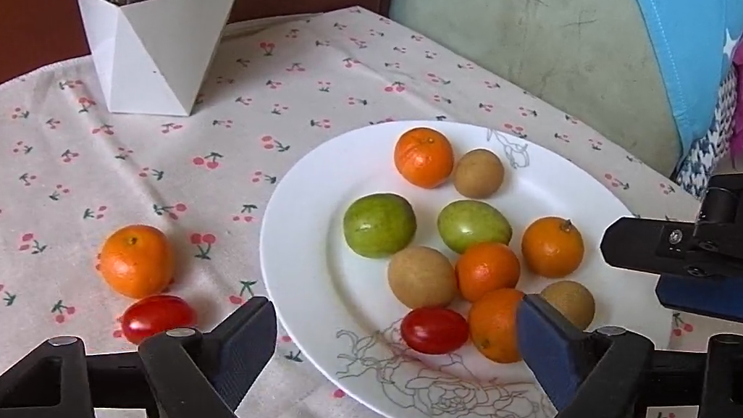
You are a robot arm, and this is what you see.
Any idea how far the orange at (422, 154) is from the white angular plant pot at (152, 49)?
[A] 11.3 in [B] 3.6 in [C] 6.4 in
[C]

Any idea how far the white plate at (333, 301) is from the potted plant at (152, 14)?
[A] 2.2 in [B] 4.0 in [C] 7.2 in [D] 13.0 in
[C]

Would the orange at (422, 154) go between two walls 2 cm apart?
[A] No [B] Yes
[A]

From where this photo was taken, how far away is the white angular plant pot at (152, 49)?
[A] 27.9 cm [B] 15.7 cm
[A]

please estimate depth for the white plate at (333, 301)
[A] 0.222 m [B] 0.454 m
[A]

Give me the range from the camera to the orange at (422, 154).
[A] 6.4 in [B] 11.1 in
[B]

